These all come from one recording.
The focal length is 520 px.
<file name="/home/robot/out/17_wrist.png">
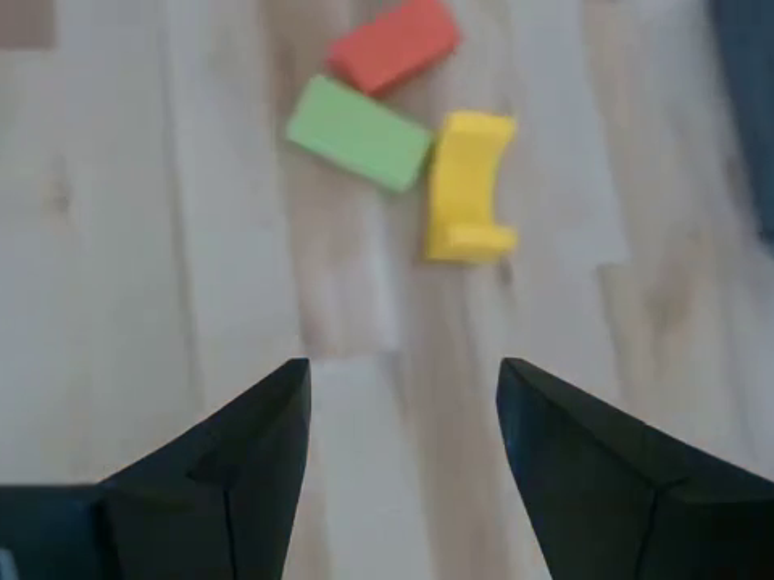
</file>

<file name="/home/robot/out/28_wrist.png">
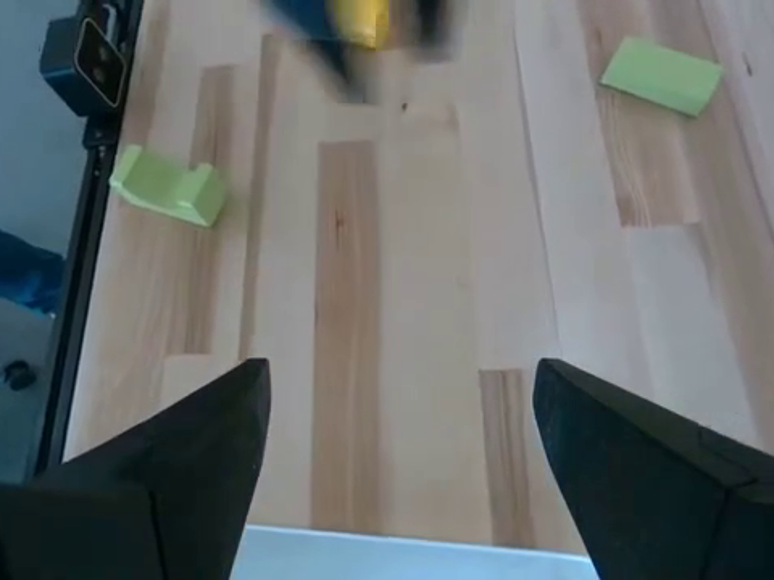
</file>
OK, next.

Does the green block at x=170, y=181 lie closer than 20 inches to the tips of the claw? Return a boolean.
True
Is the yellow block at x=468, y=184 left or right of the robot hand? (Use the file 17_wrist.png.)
right
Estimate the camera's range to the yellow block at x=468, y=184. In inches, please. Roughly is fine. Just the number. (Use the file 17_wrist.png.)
9
